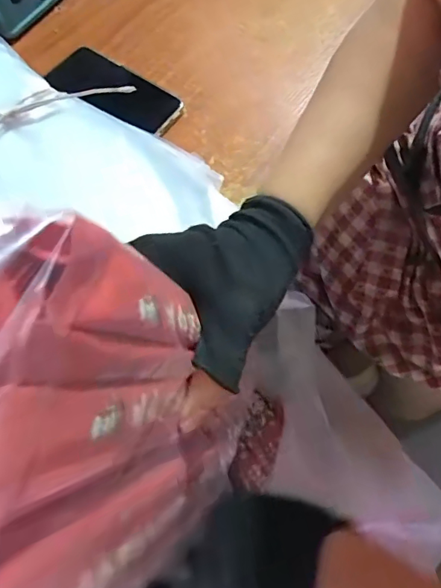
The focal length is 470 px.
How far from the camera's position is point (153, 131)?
0.444 m

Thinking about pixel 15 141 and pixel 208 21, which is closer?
pixel 15 141

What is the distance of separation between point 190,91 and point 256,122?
0.261 feet

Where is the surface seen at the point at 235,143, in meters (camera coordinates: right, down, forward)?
(0.016, -0.153, 0.447)

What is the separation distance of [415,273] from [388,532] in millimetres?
296

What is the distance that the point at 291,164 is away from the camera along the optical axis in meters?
0.286

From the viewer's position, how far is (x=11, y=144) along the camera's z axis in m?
0.438

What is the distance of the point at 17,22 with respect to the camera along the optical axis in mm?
492

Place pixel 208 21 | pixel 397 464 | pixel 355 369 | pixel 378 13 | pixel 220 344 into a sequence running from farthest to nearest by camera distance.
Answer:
1. pixel 355 369
2. pixel 397 464
3. pixel 208 21
4. pixel 378 13
5. pixel 220 344

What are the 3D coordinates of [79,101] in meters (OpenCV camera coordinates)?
(-0.135, -0.186, 0.430)

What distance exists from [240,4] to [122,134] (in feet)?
0.763

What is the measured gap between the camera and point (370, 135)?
282 mm

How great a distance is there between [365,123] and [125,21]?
0.369 meters

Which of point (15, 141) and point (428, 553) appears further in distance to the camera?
point (428, 553)

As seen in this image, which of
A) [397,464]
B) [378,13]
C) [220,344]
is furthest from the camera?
[397,464]

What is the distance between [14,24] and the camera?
49.1 centimetres

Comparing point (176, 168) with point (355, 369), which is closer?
point (176, 168)

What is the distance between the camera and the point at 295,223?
27.1cm

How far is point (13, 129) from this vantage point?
436mm

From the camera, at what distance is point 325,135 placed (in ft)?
0.926

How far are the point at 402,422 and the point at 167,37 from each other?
0.686 m

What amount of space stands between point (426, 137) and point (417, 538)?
16.75 inches

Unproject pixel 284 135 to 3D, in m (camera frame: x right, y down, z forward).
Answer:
(0.065, -0.162, 0.446)
